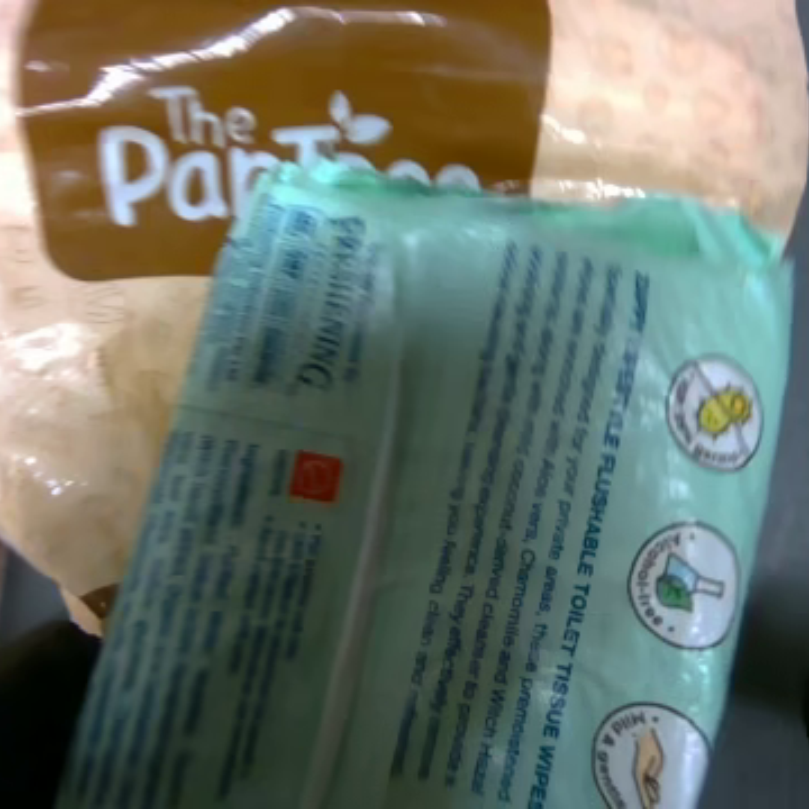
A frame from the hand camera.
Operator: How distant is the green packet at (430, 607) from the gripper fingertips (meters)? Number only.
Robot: 0.022
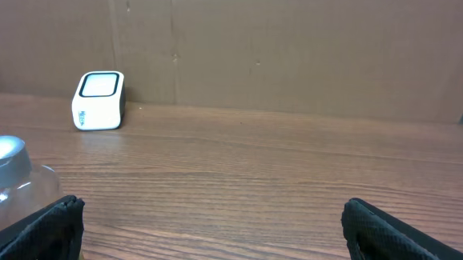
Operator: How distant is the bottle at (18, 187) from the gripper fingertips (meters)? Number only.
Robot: 0.163
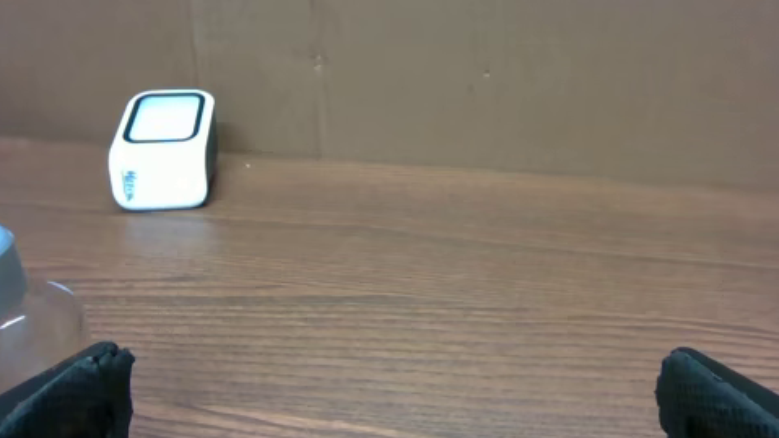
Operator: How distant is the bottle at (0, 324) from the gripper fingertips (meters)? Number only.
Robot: 0.163
